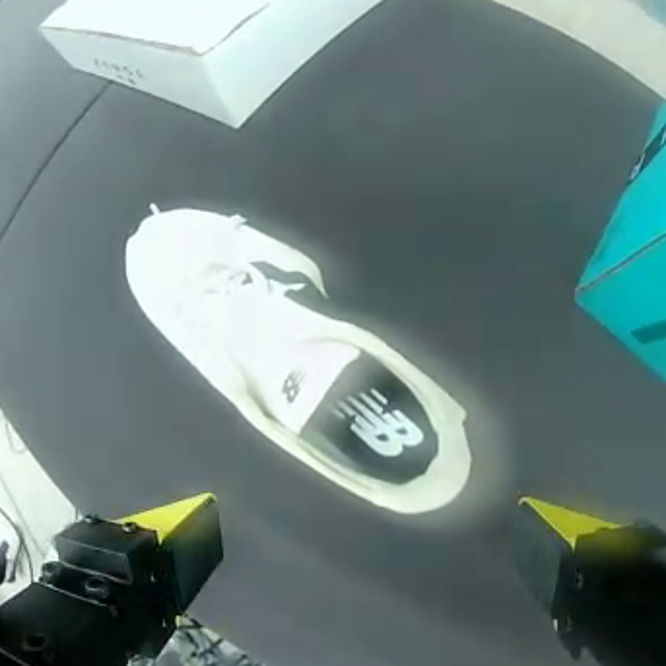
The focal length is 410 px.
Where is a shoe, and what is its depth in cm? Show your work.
Pixel: (241, 303)
Edges: (243, 416), (338, 319)
Apparent size = √((338 − 243)² + (416 − 319)²) = 136 px
Real size ≈ 7.2 cm
Depth = focal length × real size ÷ apparent size = 410 × 7.2 ÷ 136 = 21.7 cm
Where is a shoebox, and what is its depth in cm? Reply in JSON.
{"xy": [661, 288], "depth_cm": 19.9}
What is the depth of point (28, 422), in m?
0.306
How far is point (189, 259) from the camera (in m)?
0.243
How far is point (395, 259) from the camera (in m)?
0.304
